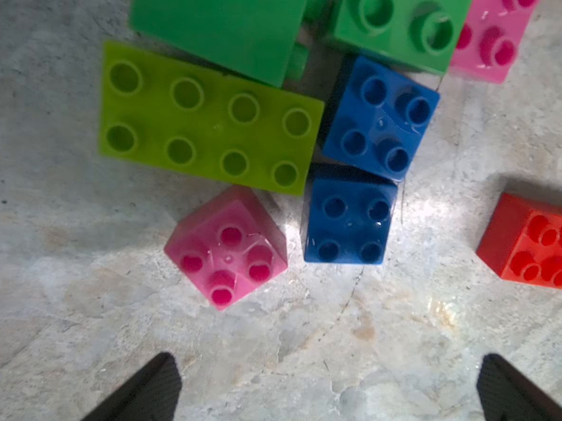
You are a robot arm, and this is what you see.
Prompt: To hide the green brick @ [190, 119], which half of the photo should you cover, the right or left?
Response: Left.

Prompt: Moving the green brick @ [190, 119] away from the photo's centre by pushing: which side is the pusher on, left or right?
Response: Right.

